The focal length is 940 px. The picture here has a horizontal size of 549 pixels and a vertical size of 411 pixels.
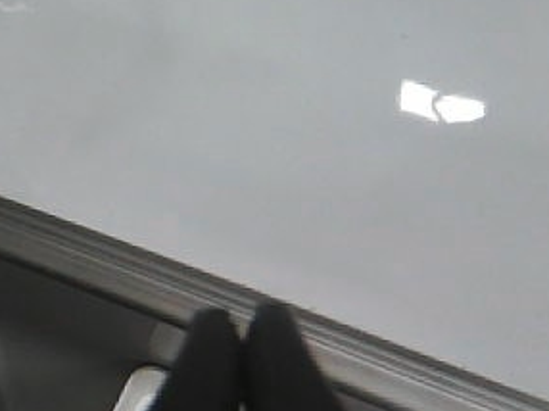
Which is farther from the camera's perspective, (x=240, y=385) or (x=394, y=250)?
(x=394, y=250)

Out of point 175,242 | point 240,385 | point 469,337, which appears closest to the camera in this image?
point 240,385

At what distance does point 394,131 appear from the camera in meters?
0.282

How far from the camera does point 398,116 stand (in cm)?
28.1

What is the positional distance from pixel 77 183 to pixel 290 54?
0.085 m

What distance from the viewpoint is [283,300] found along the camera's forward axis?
0.985 feet

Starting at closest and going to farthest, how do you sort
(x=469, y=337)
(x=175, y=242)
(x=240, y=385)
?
(x=240, y=385) → (x=469, y=337) → (x=175, y=242)

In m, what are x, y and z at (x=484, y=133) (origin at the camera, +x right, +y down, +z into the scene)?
(0.061, -0.021, 0.275)

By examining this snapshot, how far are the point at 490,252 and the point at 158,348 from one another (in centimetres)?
19.7

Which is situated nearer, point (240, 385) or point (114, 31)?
point (240, 385)

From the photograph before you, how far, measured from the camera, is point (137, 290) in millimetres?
310

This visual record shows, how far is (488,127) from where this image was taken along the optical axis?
0.274 m

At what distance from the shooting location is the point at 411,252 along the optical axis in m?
0.286

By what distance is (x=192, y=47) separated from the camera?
29.5cm

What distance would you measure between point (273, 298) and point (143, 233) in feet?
0.158

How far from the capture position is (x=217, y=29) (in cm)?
29.1

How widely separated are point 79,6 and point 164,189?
6.6 centimetres

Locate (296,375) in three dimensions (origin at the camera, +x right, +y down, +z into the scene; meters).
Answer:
(0.002, 0.016, 0.094)

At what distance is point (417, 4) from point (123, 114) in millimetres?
101

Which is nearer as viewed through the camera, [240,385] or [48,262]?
[240,385]

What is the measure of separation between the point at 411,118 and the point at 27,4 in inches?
5.24

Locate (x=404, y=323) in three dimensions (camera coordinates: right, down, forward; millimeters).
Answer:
(39, 35, 291)

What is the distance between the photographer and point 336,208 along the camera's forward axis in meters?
0.290
